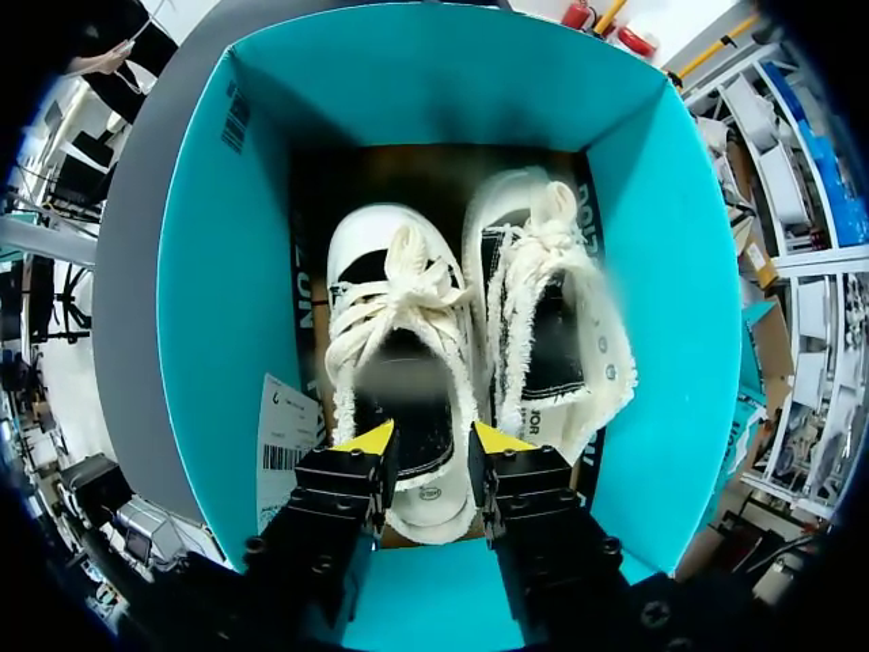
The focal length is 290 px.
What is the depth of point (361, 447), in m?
0.093
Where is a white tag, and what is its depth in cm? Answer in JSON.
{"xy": [288, 413], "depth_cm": 15.6}
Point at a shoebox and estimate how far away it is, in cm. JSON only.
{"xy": [367, 84], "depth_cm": 13.5}
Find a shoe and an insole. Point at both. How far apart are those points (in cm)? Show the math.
Shoe: pixel (399, 353), depth ≈ 14.3 cm
Insole: pixel (390, 394), depth ≈ 13.9 cm
Gap in the image plane ≈ 2.1 cm
Depth gap = 14.3 - 13.9 = 0.4 cm
Total distance = √(gap in the image plane² + depth gap²) = √(2.1² + 0.4²) = 2.1 cm
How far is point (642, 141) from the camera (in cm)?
14.4
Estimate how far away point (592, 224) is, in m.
0.223
